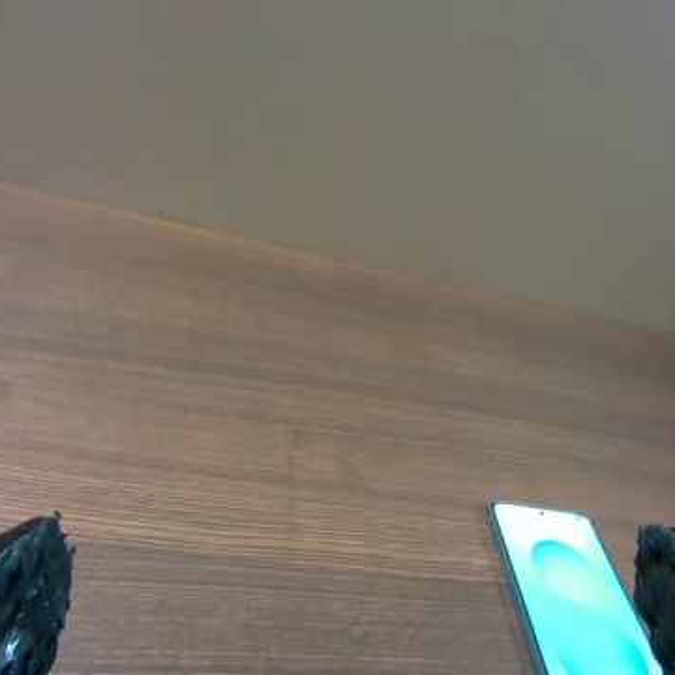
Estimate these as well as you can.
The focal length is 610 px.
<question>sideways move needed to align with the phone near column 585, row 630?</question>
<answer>right: 113 millimeters</answer>
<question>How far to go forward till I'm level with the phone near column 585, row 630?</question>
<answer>141 millimeters</answer>
